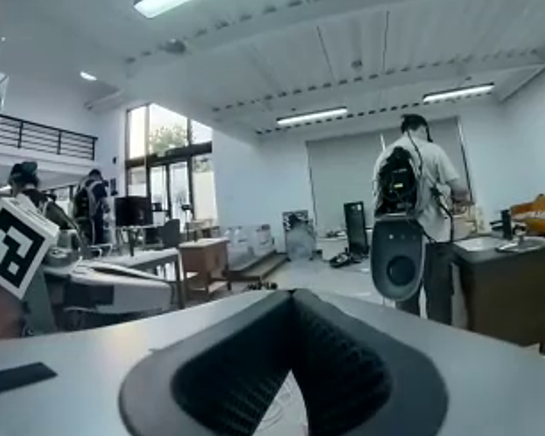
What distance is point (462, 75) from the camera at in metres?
Around 3.09 meters.
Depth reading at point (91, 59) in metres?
The depth is 2.24 meters.
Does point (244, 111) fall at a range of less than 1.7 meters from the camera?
No.
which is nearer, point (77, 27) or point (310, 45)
Point (77, 27).
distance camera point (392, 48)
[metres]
2.75 meters or so.
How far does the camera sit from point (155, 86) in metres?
About 3.25 meters.
